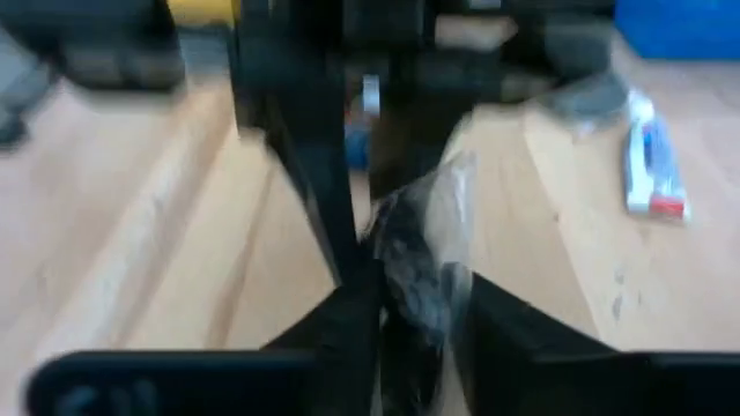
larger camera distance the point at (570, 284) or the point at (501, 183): point at (501, 183)
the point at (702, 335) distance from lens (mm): 186
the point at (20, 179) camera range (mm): 269
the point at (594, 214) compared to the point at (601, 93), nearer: point at (594, 214)
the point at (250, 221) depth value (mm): 241
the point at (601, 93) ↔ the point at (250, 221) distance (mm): 302
